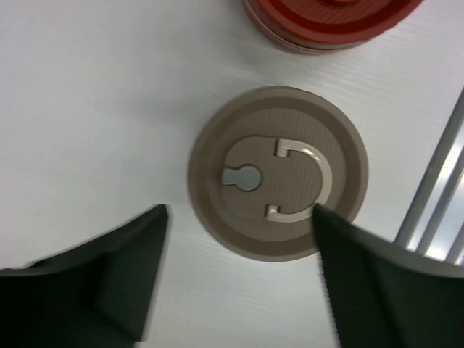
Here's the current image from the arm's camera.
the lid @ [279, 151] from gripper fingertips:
50 mm
